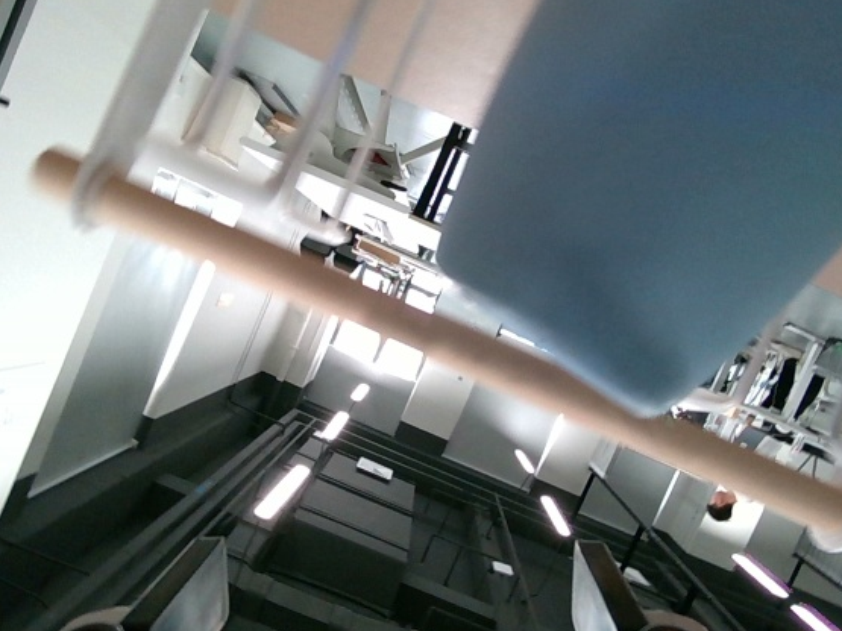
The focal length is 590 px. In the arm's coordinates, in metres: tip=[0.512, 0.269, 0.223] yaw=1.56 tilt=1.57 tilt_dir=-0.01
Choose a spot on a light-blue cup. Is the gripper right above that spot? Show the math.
Light-blue cup: pixel (709, 156)
Where the gripper would land: (483, 365)
Error right in the picture ≈ 0.017 m
Error up in the picture ≈ 0.047 m
Picture right, in the arm's axes = (cos(yaw), sin(yaw)) = (cos(1.56), sin(1.56)) = (0.011, 1.000)
Picture up, in the arm's axes = (-sin(yaw), cos(yaw)) = (-1.000, 0.011)
Move = error right × picture right + error up × picture up = 0.017 × (0.011, 1.000) + 0.047 × (-1.000, 0.011) = (-0.047, 0.018) m
Goal = tip + move = (0.512, 0.269) + (-0.047, 0.018) = (0.465, 0.287) m
Distance to move = √((-0.047)² + 0.018²) = 0.050 m
Lined up (within 0.02 m)? 0.050 ≥ 0.02, so no
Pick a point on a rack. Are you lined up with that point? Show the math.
Rack: pixel (179, 49)
Where the gripper would land: (483, 365)
Error right in the picture ≈ -0.108 m
Error up in the picture ≈ -0.004 m
Picture right, in the arm's axes = (cos(yaw), sin(yaw)) = (cos(1.56), sin(1.56)) = (0.011, 1.000)
Picture up, in the arm's axes = (-sin(yaw), cos(yaw)) = (-1.000, 0.011)
Move = error right × picture right + error up × picture up = -0.108 × (0.011, 1.000) + (-0.004) × (-1.000, 0.011) = (0.003, -0.108) m
Goal = tip + move = (0.512, 0.269) + (0.003, -0.108) = (0.515, 0.161) m
Distance to move = √(0.003² + (-0.108)²) = 0.108 m
Lined up (within 0.02 m)? 0.108 ≥ 0.02, so no
